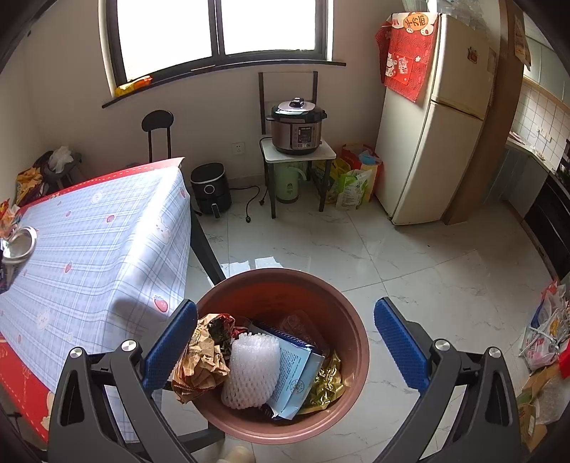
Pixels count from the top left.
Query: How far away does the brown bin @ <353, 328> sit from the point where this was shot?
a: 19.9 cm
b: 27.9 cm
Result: b: 27.9 cm
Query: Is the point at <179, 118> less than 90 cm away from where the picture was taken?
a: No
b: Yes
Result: a: No
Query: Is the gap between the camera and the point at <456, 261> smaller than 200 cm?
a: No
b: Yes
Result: b: Yes
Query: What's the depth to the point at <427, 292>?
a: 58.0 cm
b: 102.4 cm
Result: b: 102.4 cm
